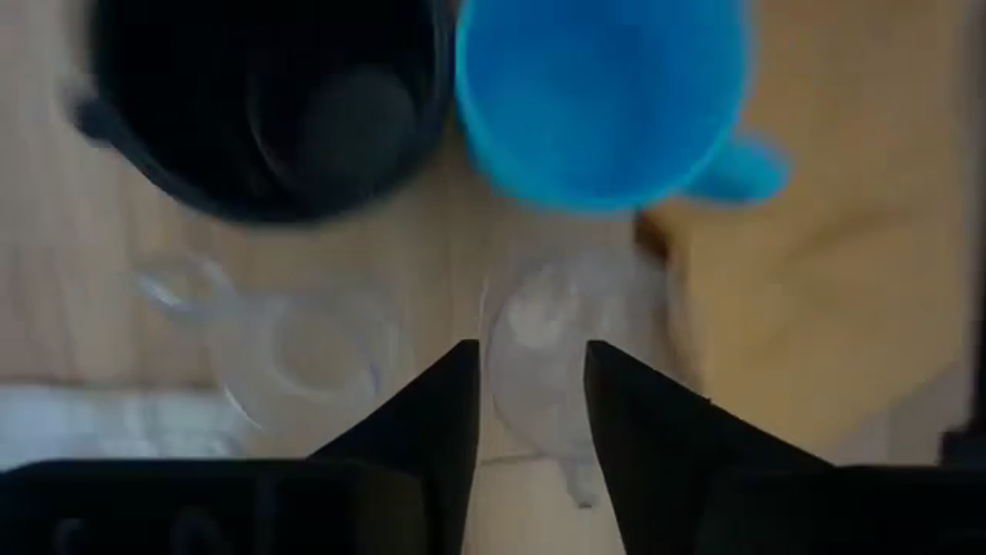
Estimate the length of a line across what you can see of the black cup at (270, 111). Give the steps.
Actual size: about 11.6 cm
Opposite edges: (77, 111), (446, 111)
Size in the image = 446 - 77 = 369 px
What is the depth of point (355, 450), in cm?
6.0
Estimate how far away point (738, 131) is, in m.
0.276
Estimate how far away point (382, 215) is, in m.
0.232
